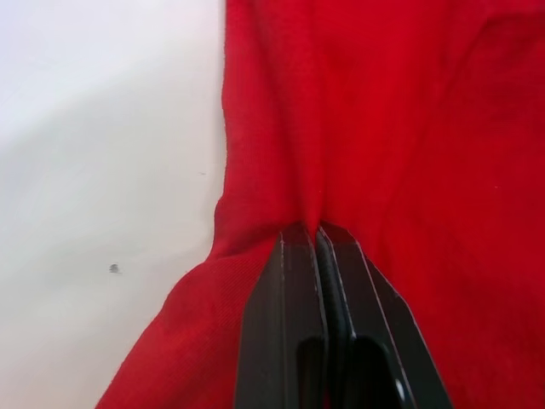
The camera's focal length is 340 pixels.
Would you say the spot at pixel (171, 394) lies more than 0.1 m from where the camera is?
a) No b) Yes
a)
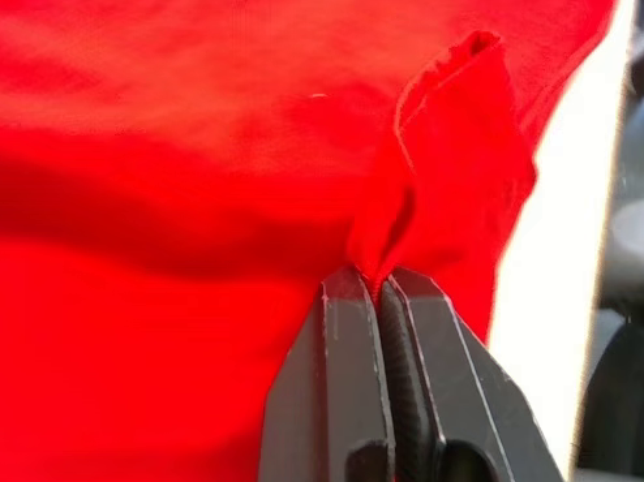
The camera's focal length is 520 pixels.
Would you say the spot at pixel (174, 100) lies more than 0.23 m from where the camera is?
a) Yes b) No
b)
